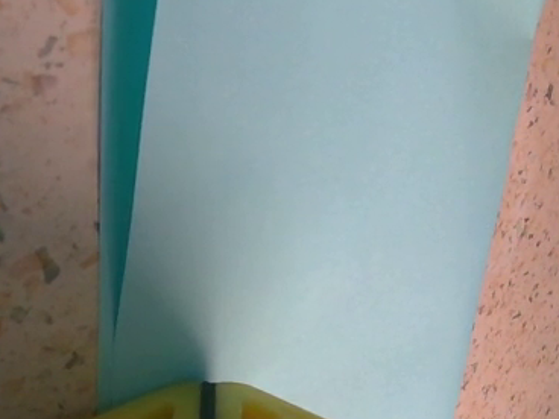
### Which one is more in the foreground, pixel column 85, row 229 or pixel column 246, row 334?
pixel column 85, row 229

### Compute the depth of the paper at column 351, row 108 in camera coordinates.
10.0 cm

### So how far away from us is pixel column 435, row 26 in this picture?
11.0 cm

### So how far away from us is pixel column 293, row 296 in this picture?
10.3 cm

